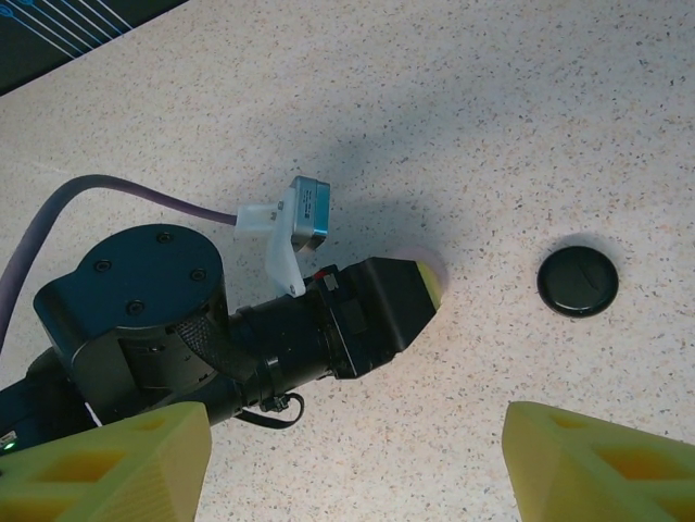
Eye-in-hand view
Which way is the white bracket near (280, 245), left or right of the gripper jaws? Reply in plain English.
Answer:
Aligning the TCP with the white bracket near (280, 245) requires a shift to the left.
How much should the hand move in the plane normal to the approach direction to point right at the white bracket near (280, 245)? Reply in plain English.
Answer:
To line the gripper up with the white bracket near (280, 245) in its own frame, it should move 4.3 cm left and 2.9 cm down.
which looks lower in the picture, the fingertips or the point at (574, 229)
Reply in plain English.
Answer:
The fingertips are lower in the picture.
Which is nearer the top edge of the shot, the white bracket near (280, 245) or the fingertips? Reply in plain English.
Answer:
The white bracket near (280, 245) is closer to the top edge than the fingertips.
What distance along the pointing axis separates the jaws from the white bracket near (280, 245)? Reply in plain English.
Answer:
Along the gripper's pointing direction, the white bracket near (280, 245) lies ahead of the fingertips by 16.4 cm.
